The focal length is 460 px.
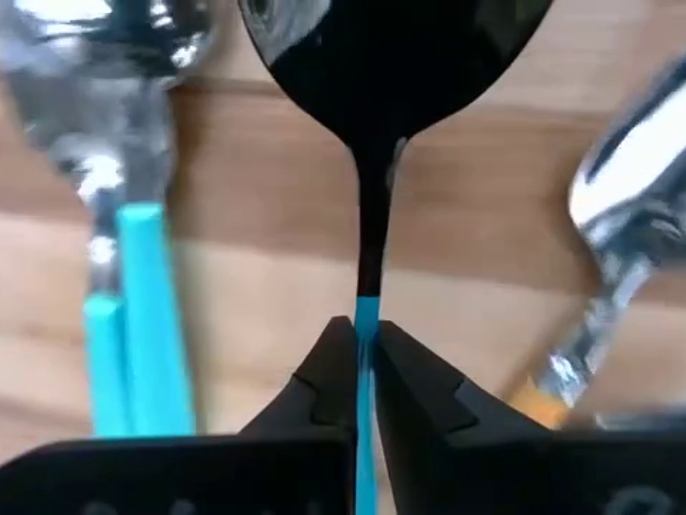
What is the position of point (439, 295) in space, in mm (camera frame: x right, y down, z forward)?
(24, 10, 119)

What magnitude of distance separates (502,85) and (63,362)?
0.169 metres

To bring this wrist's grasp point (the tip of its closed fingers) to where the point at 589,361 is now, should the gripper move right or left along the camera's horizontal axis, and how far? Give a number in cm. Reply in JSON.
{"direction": "right", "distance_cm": 5.5}

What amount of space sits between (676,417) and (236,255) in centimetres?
12.3

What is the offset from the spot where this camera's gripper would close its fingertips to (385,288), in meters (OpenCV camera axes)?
(0.003, -0.011, 0.010)

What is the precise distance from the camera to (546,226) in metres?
0.104

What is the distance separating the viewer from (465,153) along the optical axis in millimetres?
99

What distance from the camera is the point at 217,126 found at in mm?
105

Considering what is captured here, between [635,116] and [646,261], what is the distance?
33mm

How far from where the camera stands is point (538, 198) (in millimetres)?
101

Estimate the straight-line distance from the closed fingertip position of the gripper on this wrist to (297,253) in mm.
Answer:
29

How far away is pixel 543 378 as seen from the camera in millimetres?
124

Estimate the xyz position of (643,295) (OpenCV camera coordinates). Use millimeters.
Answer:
(70, 9, 108)

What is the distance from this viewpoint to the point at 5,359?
171mm

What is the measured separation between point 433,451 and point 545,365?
0.243ft

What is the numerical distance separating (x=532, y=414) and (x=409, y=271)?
54 mm

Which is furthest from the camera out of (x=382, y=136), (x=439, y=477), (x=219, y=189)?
(x=219, y=189)

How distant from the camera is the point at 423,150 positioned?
0.100 metres

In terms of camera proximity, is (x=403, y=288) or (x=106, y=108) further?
(x=403, y=288)

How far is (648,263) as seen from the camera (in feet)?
0.336

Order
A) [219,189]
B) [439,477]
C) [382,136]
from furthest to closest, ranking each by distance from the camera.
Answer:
[219,189] > [382,136] > [439,477]

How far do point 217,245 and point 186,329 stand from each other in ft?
0.121

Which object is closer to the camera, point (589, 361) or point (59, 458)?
point (59, 458)

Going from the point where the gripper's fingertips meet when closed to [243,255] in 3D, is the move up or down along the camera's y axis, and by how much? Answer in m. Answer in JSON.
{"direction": "up", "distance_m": 0.019}

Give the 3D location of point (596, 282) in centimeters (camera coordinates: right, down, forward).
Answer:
(5.9, 0.6, 11.0)

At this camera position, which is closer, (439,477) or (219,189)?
(439,477)

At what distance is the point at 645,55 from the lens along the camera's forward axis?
0.083 meters
